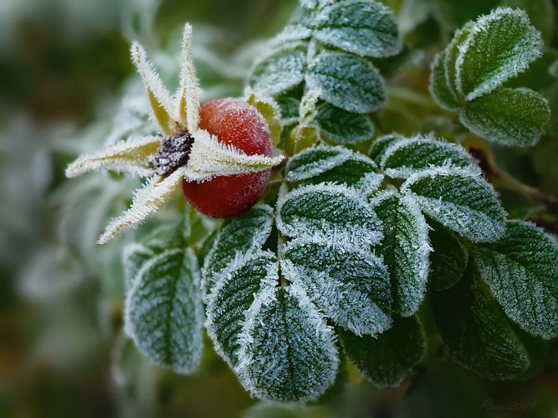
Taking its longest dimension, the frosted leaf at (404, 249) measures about 0.9 inches.
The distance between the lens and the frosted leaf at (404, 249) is 6.0 inches.
